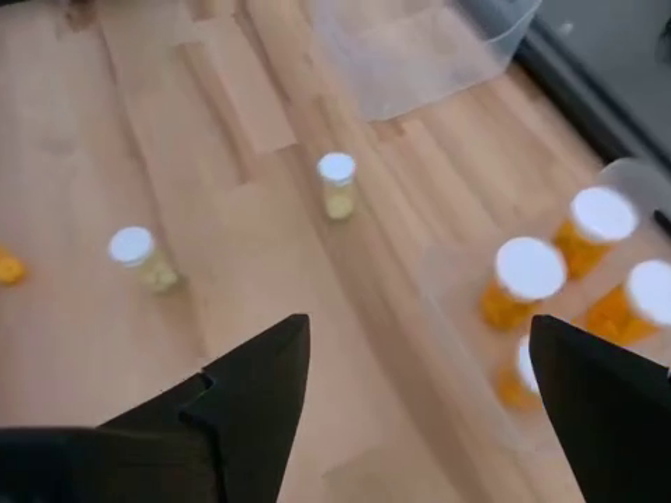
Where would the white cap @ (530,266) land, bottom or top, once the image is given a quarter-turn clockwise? Bottom
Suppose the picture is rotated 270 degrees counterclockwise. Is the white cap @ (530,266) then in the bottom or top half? Bottom
